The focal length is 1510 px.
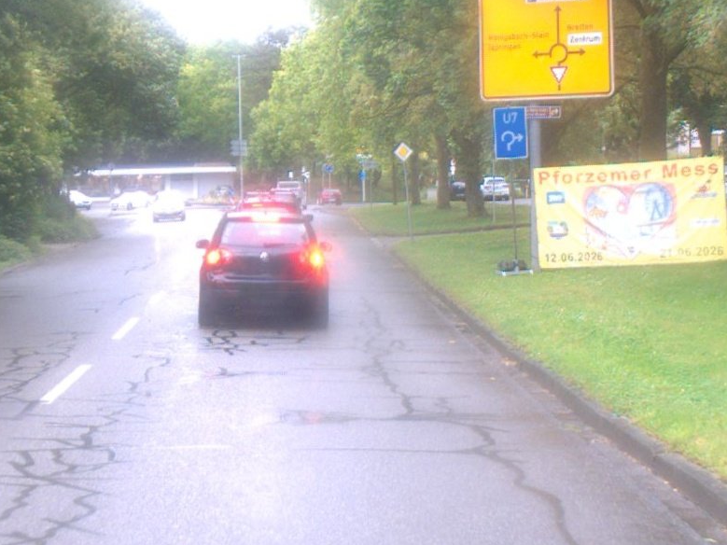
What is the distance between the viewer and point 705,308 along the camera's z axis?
18213 millimetres

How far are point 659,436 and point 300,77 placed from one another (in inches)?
2578

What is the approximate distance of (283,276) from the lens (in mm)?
19329

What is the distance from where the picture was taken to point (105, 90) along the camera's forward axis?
218 ft

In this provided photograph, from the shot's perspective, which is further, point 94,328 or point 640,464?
point 94,328

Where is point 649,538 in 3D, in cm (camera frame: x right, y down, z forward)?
(139, 123, 744)

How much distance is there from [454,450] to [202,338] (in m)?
9.07

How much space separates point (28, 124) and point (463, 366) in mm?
30526

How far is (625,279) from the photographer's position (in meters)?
23.4

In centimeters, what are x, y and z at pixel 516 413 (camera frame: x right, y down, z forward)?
(121, 107, 1206)

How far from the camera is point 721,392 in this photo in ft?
37.0

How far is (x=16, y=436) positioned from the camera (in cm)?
1037

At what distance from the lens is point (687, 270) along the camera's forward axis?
956 inches

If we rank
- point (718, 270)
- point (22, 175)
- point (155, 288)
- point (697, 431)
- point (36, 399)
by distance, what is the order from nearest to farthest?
point (697, 431), point (36, 399), point (718, 270), point (155, 288), point (22, 175)

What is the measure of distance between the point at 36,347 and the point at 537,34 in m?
13.7

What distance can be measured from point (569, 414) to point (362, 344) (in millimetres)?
5978

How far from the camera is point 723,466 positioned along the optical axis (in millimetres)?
8710

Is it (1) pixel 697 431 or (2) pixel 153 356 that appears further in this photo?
(2) pixel 153 356

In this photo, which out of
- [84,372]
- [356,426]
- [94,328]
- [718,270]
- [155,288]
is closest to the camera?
[356,426]

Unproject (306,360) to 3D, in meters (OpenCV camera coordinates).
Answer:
(-0.60, 0.88, 15.85)

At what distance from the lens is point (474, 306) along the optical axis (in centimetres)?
2170

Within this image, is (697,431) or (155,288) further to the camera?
(155,288)

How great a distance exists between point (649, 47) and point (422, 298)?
11.0 metres
